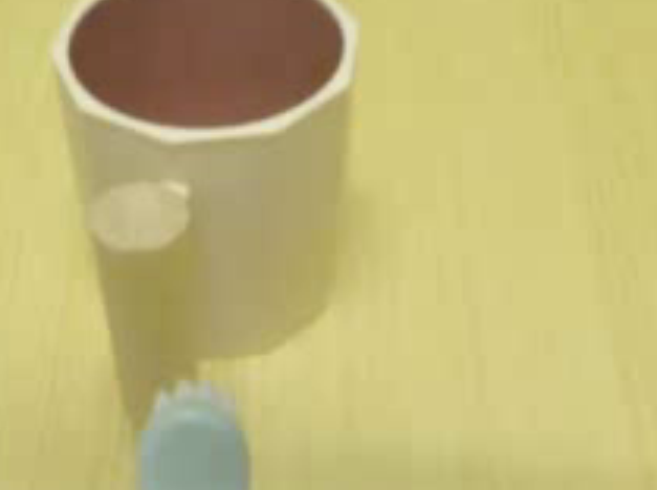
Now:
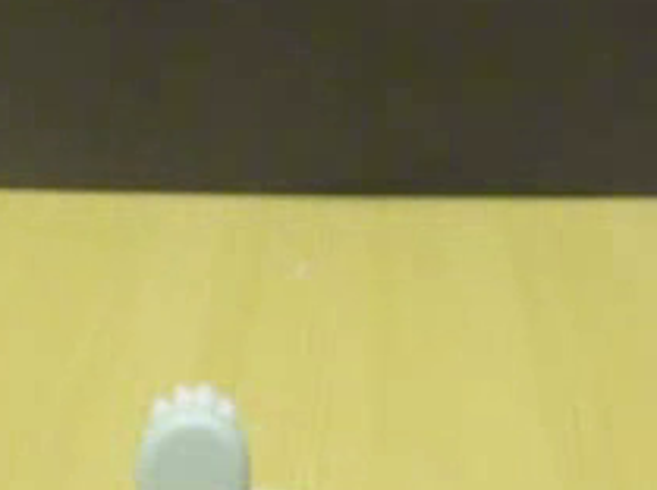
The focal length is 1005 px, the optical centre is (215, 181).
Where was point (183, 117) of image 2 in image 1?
out of view
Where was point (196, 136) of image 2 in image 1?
out of view
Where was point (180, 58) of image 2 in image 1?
out of view
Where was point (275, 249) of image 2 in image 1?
out of view
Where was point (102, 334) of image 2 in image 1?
out of view
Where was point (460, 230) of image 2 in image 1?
out of view
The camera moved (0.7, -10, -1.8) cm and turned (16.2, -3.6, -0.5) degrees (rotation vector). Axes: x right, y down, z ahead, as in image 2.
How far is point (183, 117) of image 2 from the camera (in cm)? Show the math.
Same point in image 1: out of view, so can't triangulate
Depth ≈ 62.2 cm
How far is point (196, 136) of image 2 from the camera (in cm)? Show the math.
Same point in image 1: out of view, so can't triangulate
Depth ≈ 63.0 cm
